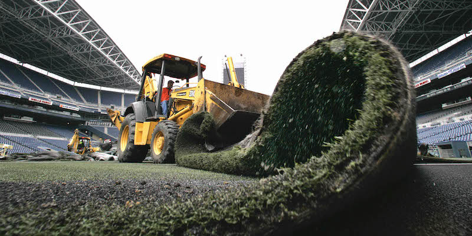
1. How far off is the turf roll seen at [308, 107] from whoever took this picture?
282.9 centimeters
